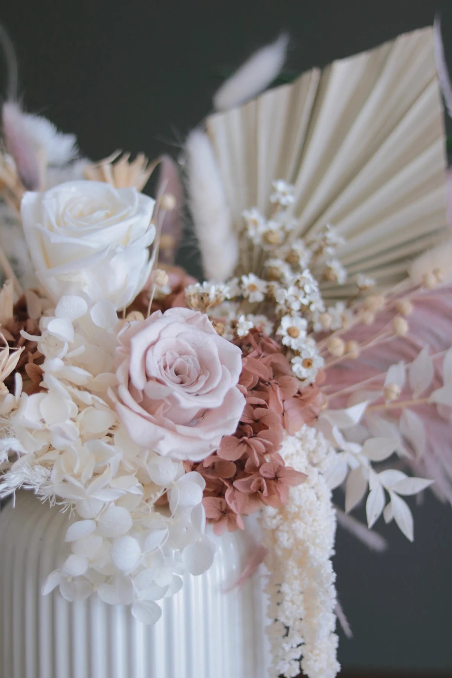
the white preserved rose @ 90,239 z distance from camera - 335 millimetres
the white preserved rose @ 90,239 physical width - 57 millimetres
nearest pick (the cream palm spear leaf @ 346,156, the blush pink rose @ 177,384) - The blush pink rose
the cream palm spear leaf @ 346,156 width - 114 millimetres
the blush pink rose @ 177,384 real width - 55 millimetres
